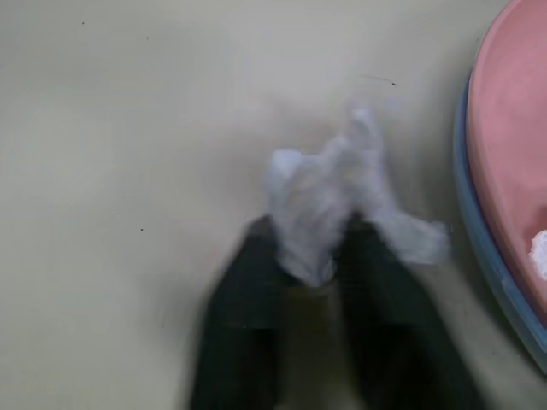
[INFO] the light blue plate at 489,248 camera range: 3.0 in
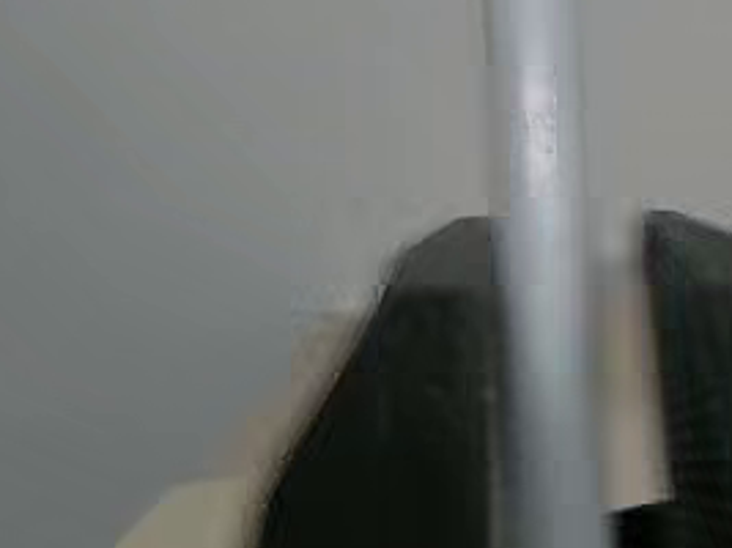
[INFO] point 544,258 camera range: 3.4 in
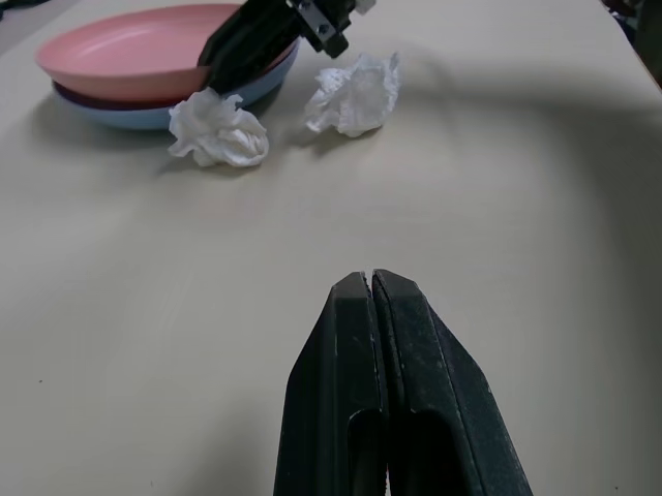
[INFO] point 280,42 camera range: 9.4 in
